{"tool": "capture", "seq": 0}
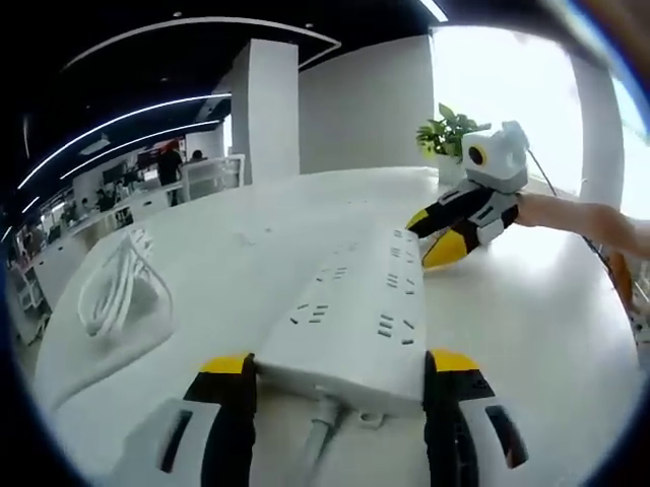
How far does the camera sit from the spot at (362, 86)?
The depth is 202.7 cm.

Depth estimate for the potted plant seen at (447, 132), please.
That's 70.7 cm.

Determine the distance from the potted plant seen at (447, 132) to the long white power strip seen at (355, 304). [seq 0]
Just about 92.4 cm.

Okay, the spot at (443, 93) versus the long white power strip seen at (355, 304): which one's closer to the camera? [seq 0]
The long white power strip seen at (355, 304) is nearer the lens.

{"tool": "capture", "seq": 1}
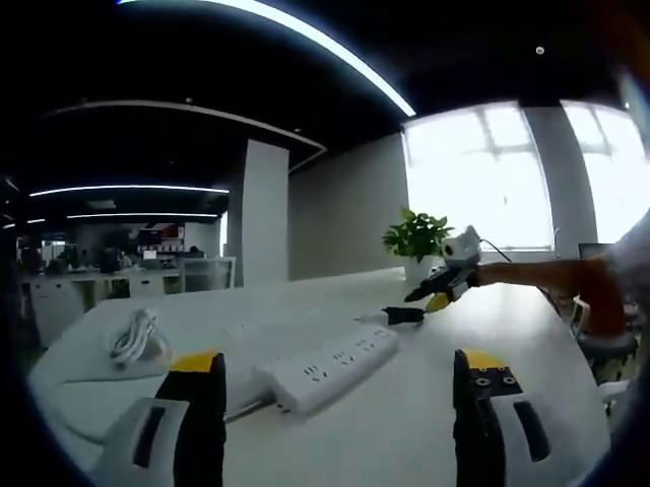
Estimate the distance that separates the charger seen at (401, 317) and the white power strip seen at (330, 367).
I'd say 22.0 cm.

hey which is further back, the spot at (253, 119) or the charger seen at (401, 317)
Probably the spot at (253, 119).

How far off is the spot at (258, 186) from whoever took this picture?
About 255.1 cm from the camera.

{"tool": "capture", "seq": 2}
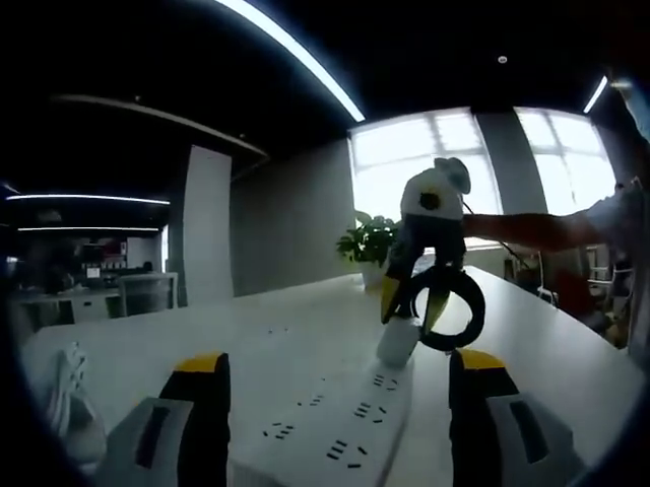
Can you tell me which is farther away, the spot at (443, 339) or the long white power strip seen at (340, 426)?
The spot at (443, 339), it's more distant.

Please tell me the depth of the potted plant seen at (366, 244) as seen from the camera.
The depth is 97.2 cm.

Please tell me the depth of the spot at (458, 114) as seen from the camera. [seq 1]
Depth: 183.1 cm.

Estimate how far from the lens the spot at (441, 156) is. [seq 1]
208.0 cm from the camera.

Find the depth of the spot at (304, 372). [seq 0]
Depth: 8.6 cm.

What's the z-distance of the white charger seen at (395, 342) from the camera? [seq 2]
Its depth is about 19.5 cm.

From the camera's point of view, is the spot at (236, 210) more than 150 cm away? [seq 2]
Yes

